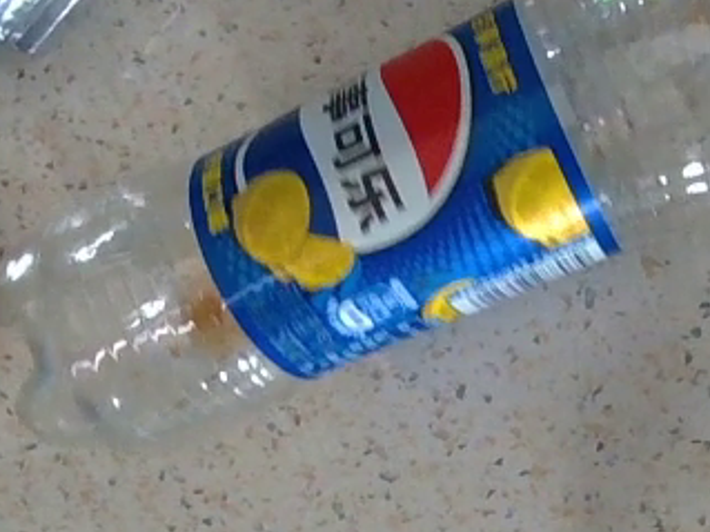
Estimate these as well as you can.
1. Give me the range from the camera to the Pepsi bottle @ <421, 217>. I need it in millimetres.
approximately 171 millimetres
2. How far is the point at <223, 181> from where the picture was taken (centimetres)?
approximately 18.7 centimetres
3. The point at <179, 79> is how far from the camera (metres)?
approximately 0.255 metres
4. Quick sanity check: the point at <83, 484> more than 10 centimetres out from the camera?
yes
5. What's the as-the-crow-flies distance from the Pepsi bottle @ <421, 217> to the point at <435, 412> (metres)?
approximately 0.075 metres
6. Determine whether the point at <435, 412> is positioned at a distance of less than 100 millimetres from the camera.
no
